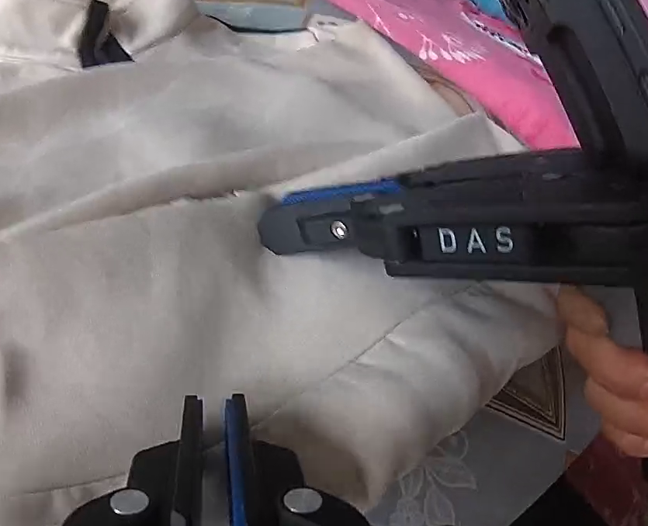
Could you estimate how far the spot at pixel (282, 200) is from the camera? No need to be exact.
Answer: 193 millimetres
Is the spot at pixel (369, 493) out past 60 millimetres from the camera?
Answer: Yes
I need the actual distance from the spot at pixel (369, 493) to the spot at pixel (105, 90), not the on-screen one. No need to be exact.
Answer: 255 millimetres
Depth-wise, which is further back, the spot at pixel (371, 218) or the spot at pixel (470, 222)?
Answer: The spot at pixel (371, 218)
